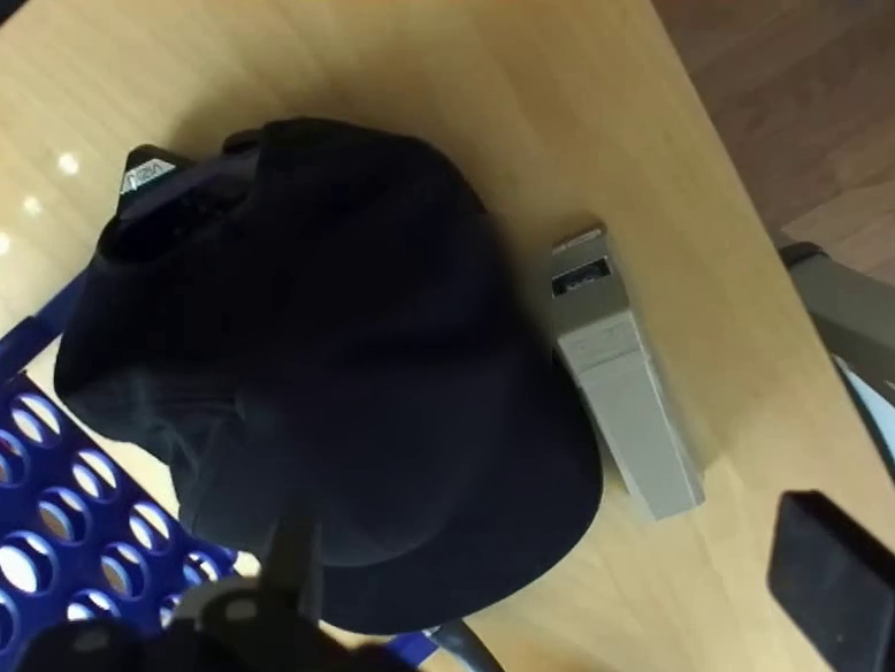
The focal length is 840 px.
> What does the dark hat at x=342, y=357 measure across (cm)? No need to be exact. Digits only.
17
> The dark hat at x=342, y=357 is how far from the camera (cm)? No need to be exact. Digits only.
29
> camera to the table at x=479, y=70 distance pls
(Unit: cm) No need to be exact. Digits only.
34
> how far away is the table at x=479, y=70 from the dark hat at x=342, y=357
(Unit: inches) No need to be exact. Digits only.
6
